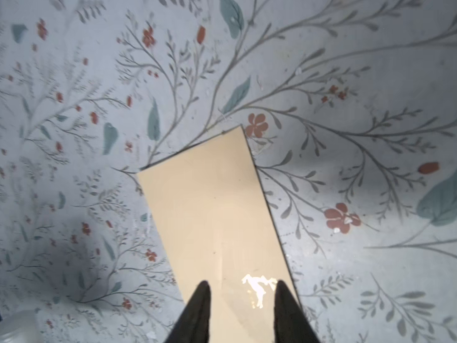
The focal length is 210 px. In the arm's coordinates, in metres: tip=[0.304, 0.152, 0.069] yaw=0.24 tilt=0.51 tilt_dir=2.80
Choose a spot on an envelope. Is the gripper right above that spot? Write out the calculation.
Envelope: pixel (202, 189)
Where the gripper would land: (275, 234)
Gap right in the image ≈ -0.060 m
Gap up in the image ≈ 0.023 m
Image right, in the arm's axes = (cos(yaw), sin(yaw)) = (cos(0.24), sin(0.24)) = (0.971, 0.238)
Image up, in the arm's axes = (-sin(yaw), cos(yaw)) = (-0.238, 0.971)
Move = gap right · image right + gap up · image up = -0.060 · (0.971, 0.238) + 0.023 · (-0.238, 0.971) = (-0.064, 0.008) m
Goal = tip + move = (0.304, 0.152) + (-0.064, 0.008) = (0.240, 0.160) m
Length of the move = √((-0.064)² + 0.008²) = 0.064 m
Lined up (within 0.02 m)? 0.064 ≥ 0.02, so no
